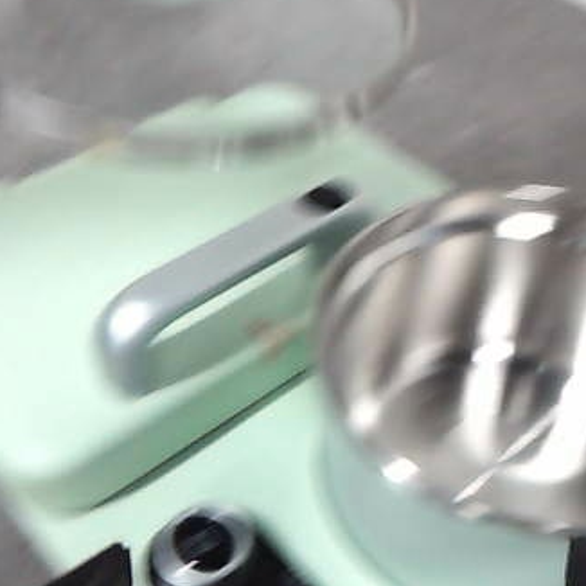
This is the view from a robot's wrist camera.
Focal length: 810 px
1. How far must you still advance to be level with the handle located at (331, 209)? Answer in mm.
242 millimetres
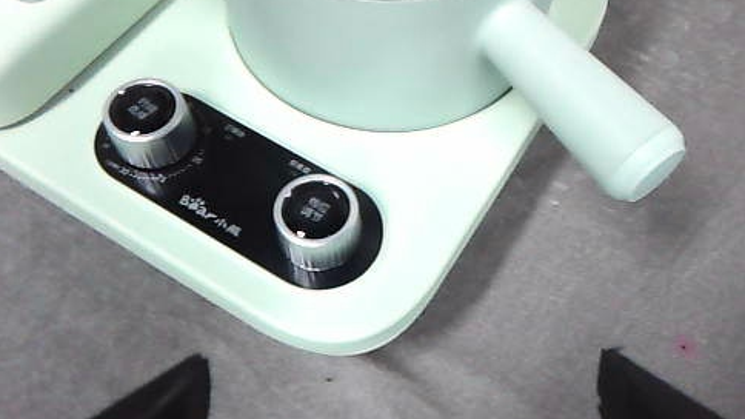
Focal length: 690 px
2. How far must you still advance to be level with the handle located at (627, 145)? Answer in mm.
118 millimetres
